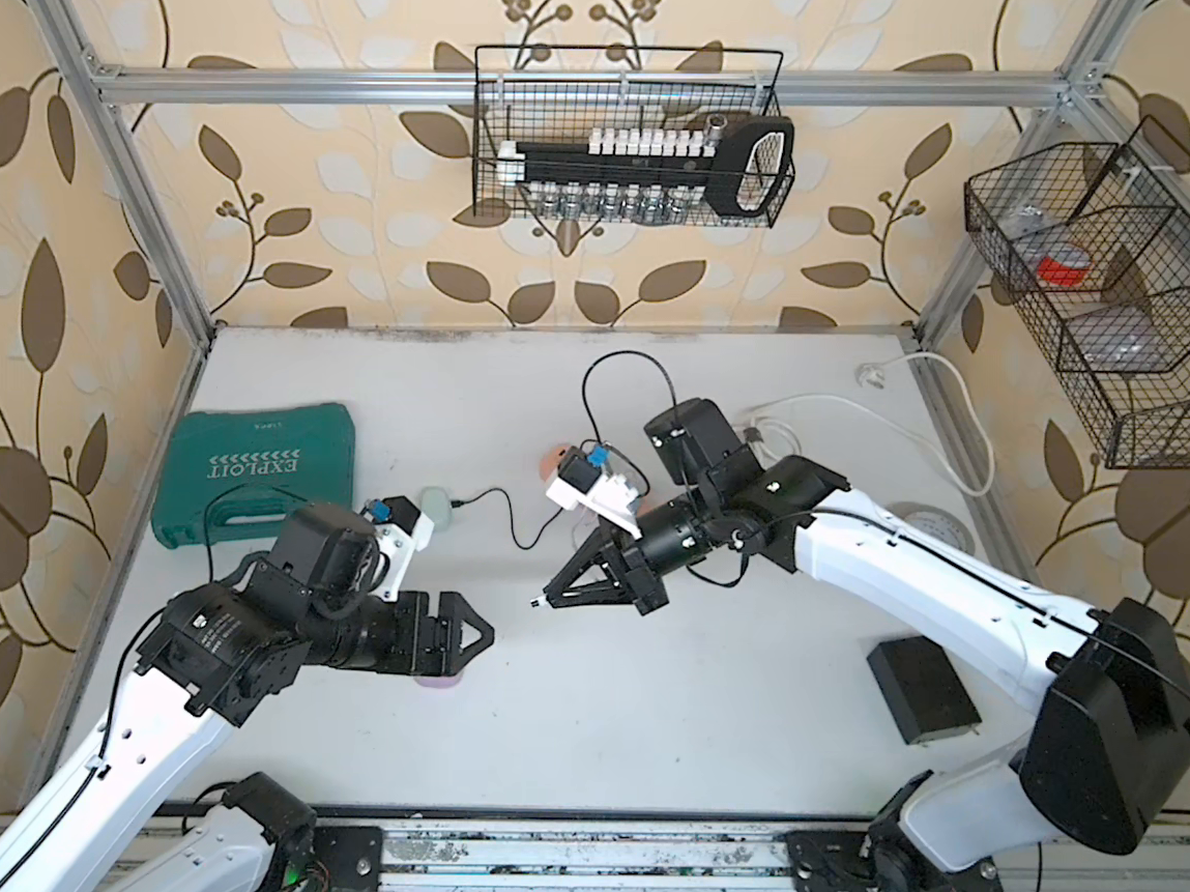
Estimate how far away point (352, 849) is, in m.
0.761
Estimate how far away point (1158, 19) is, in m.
0.838
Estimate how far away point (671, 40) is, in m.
0.900
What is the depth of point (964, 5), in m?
0.871
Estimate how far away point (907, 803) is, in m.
0.641
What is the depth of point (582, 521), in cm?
101.3
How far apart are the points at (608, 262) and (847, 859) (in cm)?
80.4
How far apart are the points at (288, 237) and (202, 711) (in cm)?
81.7
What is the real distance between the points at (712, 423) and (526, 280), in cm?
60.6
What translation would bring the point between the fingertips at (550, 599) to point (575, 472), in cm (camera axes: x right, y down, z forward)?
2.0, -12.1, -4.5
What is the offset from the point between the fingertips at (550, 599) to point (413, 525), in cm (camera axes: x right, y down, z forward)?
-12.3, -7.3, -3.1
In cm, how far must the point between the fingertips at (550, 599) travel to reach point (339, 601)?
22.0
